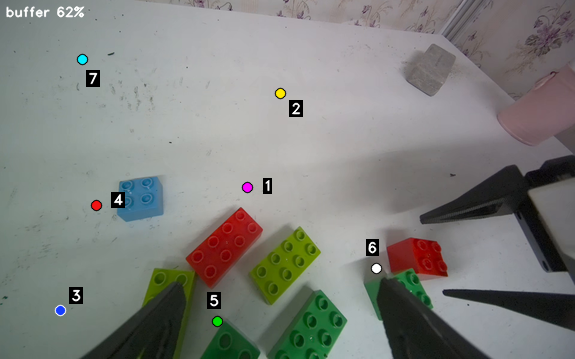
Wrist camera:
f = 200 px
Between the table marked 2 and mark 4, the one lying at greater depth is the table marked 2.
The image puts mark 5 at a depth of 16.9 centimetres.
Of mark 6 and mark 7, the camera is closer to mark 6.
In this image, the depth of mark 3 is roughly 15.2 centimetres.
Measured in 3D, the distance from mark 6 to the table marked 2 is 26.9 centimetres.
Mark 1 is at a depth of 23.5 centimetres.
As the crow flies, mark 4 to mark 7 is 21.8 centimetres.
